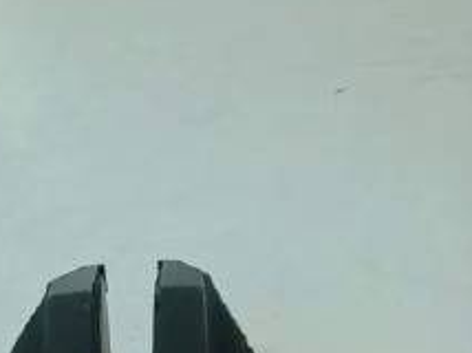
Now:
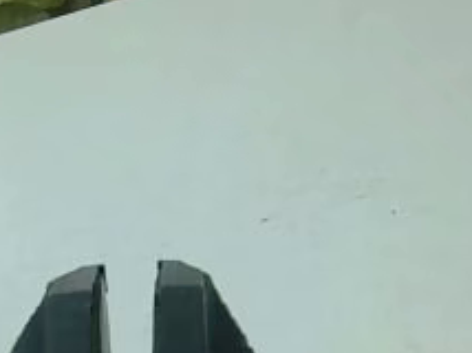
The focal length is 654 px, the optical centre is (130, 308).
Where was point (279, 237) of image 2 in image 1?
[343, 111]
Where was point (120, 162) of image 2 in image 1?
[175, 13]
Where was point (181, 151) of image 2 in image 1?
[247, 8]
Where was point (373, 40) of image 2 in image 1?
out of view
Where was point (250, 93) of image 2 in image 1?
out of view
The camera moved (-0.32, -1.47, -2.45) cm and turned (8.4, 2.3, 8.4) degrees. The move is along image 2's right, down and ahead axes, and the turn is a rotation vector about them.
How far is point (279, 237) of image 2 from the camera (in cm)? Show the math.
In image 1: (343, 111)
Lens distortion: small
Without the rotation = (343, 111) rotated by (-8.4, -2.3, -8.4) degrees = (285, 188)
Parallax in y = 188 − 237 = -49 px
Pixels from centre = 188 − 308 = -120 px
Depth = (focal length × move down − pixels from centre × move ahead) / parallax = (654 × (-1.47) − (-120) × (-2.45)) / (-49) = (-961.38 − 294) / (-49) = -1255.38 / (-49) = 25.6 cm
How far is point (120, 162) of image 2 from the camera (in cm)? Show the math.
In image 1: (175, 13)
Lens distortion: small
Without the rotation = (175, 13) rotated by (-8.4, -2.3, -8.4) degrees = (113, 121)
Parallax in y = 121 − 162 = -41 px
Pixels from centre = 121 − 308 = -187 px
Depth = (focal length × move down − pixels from centre × move ahead) / parallax = (654 × (-1.47) − (-187) × (-2.45)) / (-41) = (-961.38 − 458.15) / (-41) = -1419.53 / (-41) = 34.6 cm
